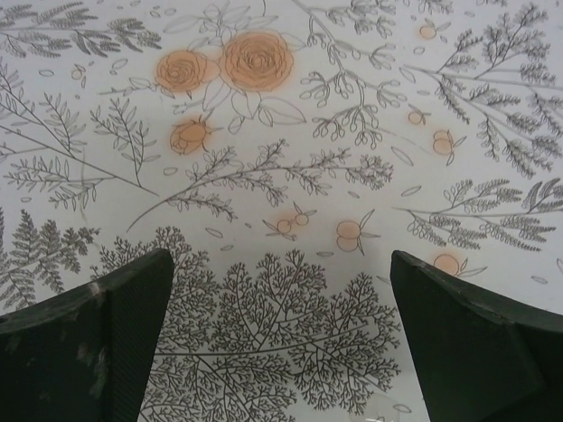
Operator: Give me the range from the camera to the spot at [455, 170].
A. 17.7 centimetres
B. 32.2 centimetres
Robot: A
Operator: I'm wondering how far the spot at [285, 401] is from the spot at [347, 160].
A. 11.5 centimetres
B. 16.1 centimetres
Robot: A
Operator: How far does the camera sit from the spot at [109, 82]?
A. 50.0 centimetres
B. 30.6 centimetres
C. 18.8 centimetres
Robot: C
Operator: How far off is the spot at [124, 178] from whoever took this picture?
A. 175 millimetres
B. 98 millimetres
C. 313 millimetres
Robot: A
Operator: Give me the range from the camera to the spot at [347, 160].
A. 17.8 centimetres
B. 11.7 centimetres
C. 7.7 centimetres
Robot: A
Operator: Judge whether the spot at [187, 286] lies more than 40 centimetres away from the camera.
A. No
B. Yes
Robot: A
